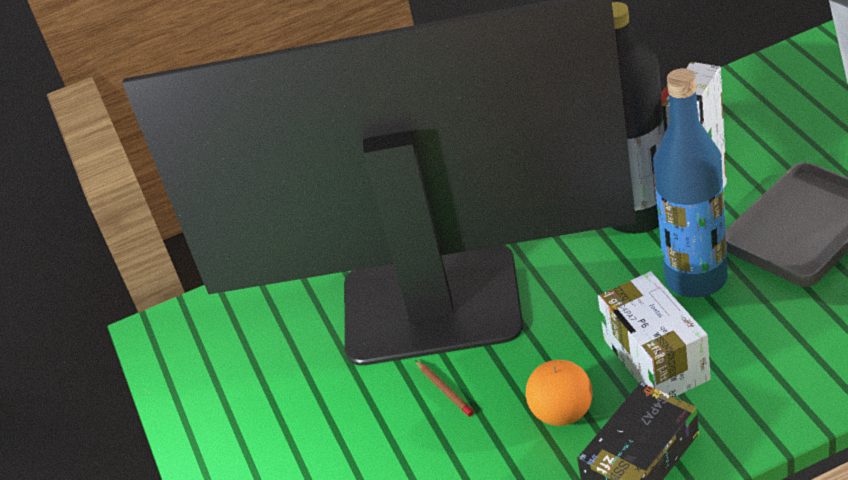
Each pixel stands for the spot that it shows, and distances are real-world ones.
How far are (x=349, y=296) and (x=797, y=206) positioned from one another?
1.884ft

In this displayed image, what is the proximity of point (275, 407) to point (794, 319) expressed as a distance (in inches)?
24.35

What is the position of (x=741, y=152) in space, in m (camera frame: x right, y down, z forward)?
(0.420, -0.116, 1.852)

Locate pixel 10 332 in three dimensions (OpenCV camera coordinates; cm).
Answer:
(-94.5, 21.1, 319.9)

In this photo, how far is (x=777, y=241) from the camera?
1.715 meters

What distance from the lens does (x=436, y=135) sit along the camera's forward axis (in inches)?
61.56

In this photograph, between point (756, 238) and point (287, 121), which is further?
point (756, 238)

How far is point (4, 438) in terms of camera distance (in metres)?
2.956

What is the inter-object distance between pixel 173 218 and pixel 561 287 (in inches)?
69.17

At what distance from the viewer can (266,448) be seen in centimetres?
162.7

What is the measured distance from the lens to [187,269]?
324.6cm

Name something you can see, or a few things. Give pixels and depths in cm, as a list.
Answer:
- bottle [690,196]: 156.8 cm
- tray [795,226]: 172.9 cm

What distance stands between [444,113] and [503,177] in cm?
11.7

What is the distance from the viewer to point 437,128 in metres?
1.557

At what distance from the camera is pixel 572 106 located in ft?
5.071

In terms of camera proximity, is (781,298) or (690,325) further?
(781,298)

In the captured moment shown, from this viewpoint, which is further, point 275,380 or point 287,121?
point 275,380

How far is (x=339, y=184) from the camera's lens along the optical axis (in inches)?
63.18
